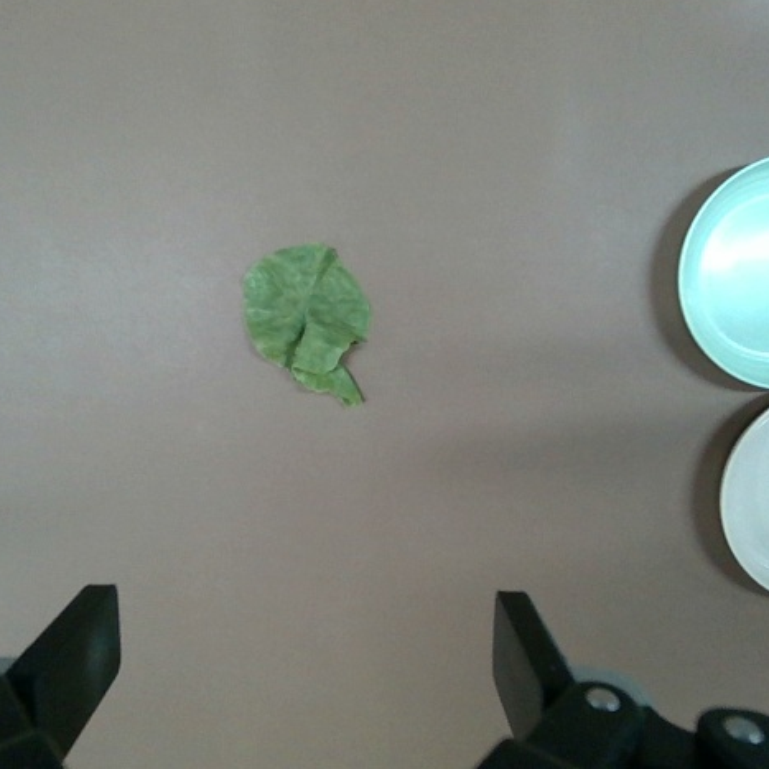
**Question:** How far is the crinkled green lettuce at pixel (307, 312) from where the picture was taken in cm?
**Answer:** 55.8 cm.

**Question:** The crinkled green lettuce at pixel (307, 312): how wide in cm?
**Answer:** 10.7 cm.

